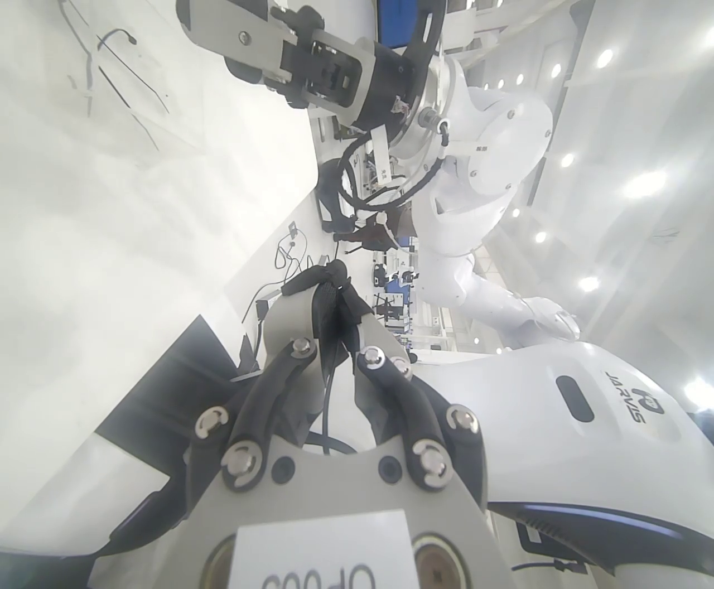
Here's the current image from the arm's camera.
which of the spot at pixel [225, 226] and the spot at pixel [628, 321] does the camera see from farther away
the spot at pixel [628, 321]
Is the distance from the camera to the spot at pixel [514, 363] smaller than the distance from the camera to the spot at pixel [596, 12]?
yes
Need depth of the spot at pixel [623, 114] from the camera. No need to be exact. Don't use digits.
three hundred fifty-seven centimetres
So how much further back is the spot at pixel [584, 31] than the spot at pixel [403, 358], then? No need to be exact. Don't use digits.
three hundred seventy-nine centimetres
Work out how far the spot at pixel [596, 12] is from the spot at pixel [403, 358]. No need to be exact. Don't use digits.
six hundred seventy-eight centimetres
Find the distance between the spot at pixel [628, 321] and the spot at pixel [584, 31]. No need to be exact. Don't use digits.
four hundred fifty-six centimetres
